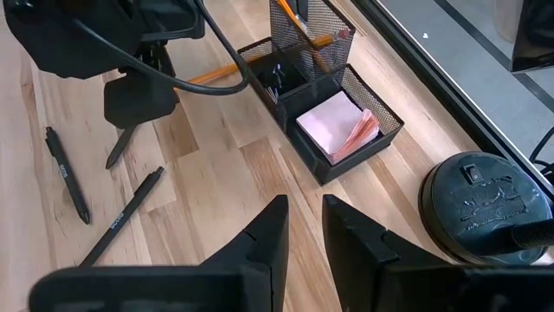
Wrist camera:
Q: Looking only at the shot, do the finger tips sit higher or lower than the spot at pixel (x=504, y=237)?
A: In the shot, the finger tips appear higher than the spot at pixel (x=504, y=237).
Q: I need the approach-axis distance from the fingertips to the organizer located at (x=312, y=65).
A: 24.0 centimeters from the fingertips.
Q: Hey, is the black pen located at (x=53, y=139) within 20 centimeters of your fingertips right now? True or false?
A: False
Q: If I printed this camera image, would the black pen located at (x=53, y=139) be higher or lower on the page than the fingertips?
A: The black pen located at (x=53, y=139) is higher in the camera image.
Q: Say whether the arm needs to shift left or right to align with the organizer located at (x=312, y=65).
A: Right, I think.
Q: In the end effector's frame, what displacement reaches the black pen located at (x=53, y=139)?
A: You'd move 29.0 centimeters left, 4.4 centimeters down and 22.8 centimeters forward.
